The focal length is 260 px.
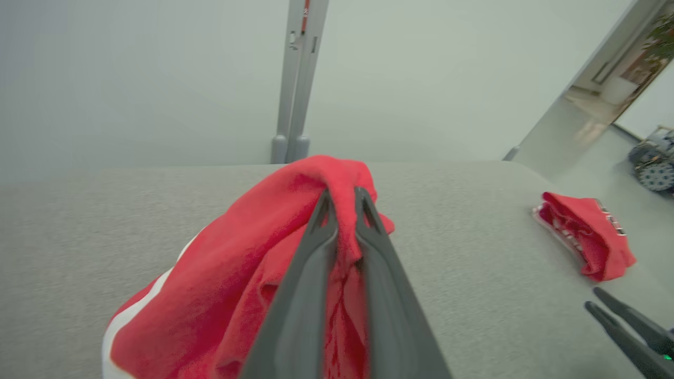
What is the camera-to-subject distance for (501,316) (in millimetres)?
307

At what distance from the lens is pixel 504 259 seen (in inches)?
14.86

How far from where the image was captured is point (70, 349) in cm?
19.2

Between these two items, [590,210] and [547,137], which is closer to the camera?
[590,210]

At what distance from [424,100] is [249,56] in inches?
19.79

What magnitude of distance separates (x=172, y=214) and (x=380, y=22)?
56.9 cm

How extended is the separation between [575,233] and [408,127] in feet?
1.682

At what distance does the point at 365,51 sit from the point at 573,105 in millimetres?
4482

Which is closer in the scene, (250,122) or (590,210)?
(590,210)

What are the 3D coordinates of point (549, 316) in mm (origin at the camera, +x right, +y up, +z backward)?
(282, -179, -327)

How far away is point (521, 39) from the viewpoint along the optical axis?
2.340 ft

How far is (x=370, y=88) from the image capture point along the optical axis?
684 mm

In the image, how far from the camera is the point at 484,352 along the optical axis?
271 mm

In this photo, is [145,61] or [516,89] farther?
[516,89]

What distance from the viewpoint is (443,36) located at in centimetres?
64.2

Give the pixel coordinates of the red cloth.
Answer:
(237, 263)

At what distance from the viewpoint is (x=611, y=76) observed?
138.22 inches

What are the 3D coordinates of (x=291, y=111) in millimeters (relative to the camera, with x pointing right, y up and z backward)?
(-117, 182, -666)
